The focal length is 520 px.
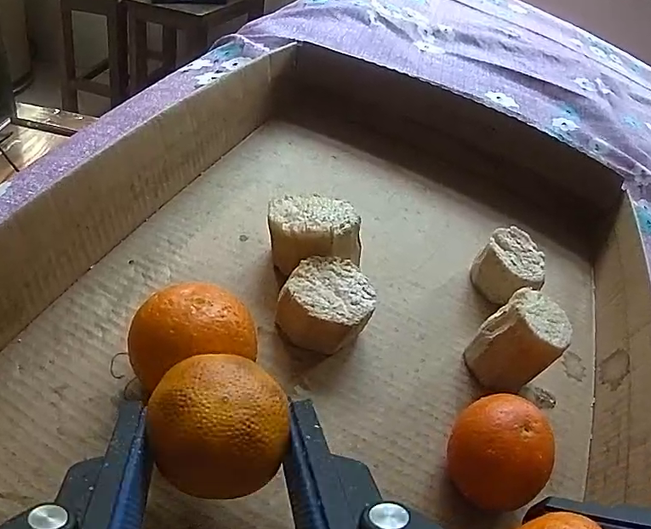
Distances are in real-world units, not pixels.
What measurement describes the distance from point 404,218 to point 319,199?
0.058 meters

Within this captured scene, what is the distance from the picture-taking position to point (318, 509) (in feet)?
0.272

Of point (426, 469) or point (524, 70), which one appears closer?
point (426, 469)

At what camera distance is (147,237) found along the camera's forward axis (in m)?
0.190

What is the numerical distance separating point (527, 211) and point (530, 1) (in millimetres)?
1212

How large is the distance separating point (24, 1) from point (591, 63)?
1803 millimetres

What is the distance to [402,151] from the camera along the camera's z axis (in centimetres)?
27.9

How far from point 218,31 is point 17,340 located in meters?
1.302

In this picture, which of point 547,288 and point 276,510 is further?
point 547,288

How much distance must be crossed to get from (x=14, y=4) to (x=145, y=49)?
0.644 m

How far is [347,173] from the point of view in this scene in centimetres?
25.1

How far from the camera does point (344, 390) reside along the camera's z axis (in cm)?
15.9

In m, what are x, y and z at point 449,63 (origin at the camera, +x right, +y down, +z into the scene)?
(0.111, -0.168, 0.413)

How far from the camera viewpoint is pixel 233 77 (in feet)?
0.754

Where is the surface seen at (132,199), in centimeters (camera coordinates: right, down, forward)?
(-7.2, -2.5, 18.5)

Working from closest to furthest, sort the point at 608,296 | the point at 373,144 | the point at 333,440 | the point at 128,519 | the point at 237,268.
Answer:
the point at 128,519, the point at 333,440, the point at 237,268, the point at 608,296, the point at 373,144

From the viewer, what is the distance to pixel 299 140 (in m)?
0.264

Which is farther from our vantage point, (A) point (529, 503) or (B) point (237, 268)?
(B) point (237, 268)

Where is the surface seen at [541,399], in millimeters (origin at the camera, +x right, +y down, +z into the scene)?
(82, 48, 178)

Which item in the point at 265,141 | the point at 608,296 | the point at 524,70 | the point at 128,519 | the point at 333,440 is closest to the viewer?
the point at 128,519

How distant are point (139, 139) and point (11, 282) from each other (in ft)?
0.238

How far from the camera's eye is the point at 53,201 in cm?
14.7

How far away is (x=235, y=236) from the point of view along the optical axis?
0.200 meters
